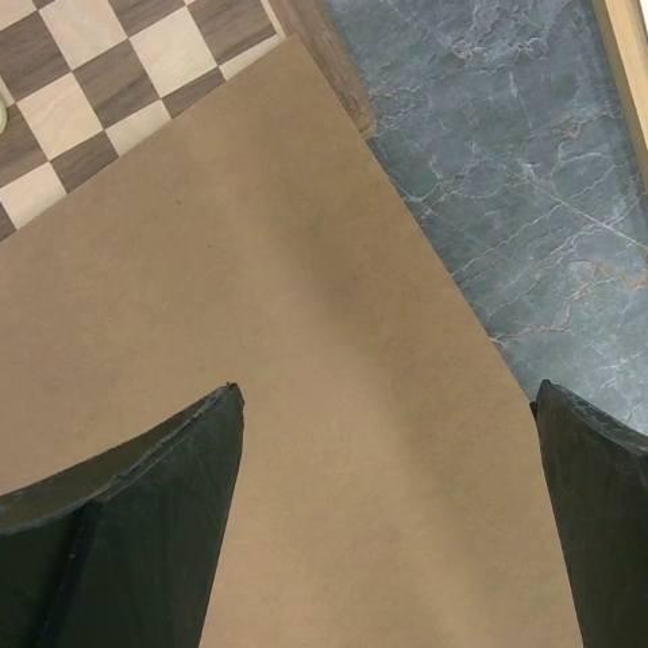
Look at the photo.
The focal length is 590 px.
The remaining forward travel before the fingers are even with the chessboard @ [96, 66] is 18.2 centimetres.
